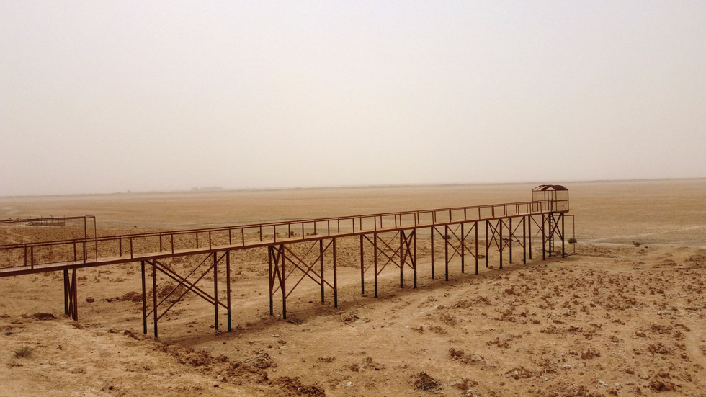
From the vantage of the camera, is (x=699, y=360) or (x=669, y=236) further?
(x=669, y=236)

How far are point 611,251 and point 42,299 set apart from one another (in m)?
34.6

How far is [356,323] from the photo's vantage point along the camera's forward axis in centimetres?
1752

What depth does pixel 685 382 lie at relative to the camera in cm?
1152

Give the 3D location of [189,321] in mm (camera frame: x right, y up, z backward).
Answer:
(-6681, -5044, -18188)

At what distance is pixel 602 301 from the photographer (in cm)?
1884

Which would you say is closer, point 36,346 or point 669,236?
point 36,346

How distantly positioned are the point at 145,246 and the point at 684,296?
34804 mm

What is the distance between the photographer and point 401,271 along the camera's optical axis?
76.2 ft

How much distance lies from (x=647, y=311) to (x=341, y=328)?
11.9 metres

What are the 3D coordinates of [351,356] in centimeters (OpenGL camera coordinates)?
(-3, -495, -1394)

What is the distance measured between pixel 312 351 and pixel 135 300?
37.1 feet

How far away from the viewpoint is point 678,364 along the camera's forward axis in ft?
41.1

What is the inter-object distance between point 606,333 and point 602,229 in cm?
3121

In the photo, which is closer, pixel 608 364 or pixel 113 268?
pixel 608 364

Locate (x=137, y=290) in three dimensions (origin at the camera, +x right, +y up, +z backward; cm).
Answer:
(-1120, -480, -2314)

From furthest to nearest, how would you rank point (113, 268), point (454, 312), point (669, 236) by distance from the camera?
point (669, 236) → point (113, 268) → point (454, 312)

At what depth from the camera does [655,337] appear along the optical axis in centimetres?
1456

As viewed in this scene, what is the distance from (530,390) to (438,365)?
266cm

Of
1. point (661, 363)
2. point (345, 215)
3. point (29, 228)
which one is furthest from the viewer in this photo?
point (345, 215)

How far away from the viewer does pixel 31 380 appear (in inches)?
380

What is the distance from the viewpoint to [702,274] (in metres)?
23.1

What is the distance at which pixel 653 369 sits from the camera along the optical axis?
12.2 metres
